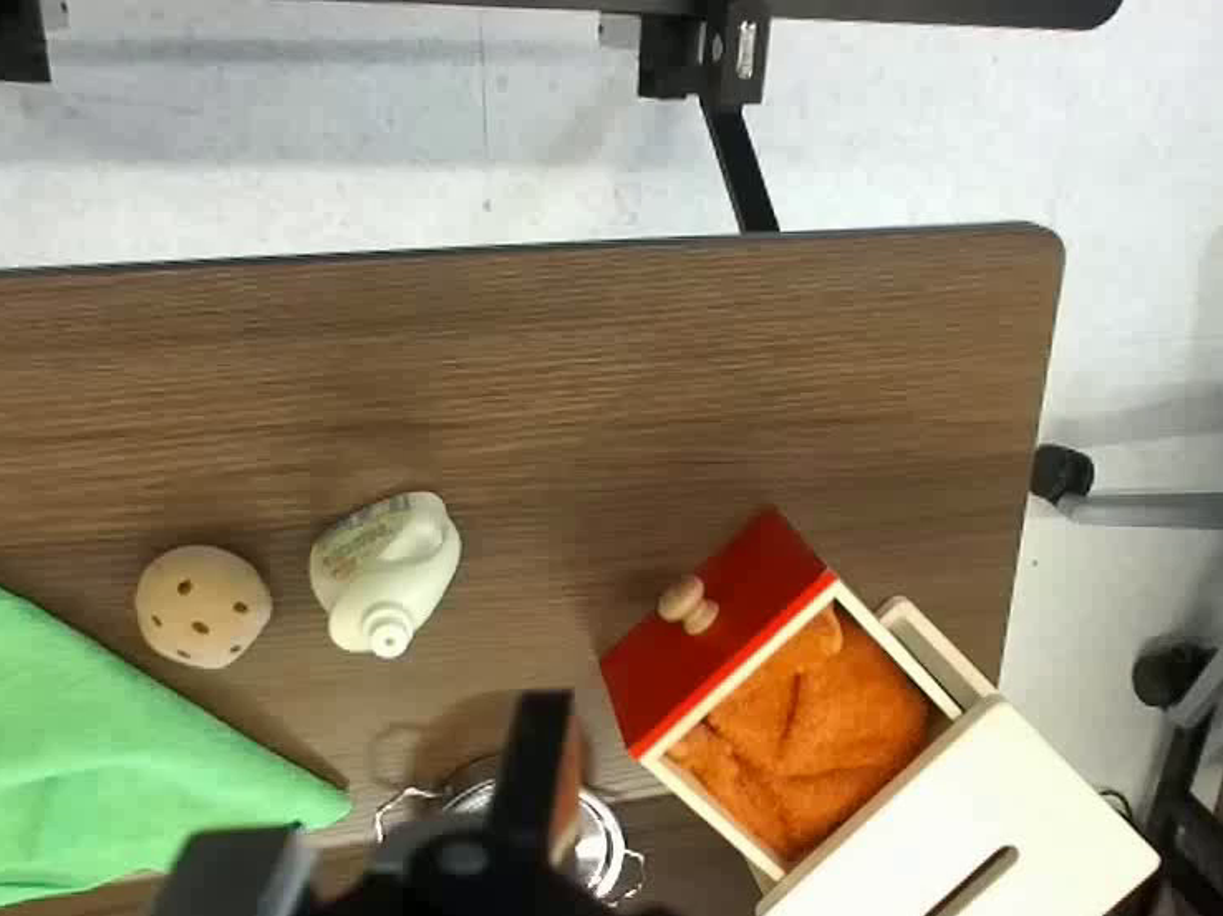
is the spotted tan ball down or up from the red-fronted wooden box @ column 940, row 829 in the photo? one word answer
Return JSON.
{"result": "up"}

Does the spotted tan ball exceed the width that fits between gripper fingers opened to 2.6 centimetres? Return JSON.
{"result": true}

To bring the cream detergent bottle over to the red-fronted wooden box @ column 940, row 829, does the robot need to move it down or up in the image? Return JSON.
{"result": "down"}

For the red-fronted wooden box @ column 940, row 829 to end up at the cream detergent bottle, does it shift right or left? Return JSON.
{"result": "left"}

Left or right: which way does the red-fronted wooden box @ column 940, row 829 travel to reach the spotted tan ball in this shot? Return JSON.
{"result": "left"}

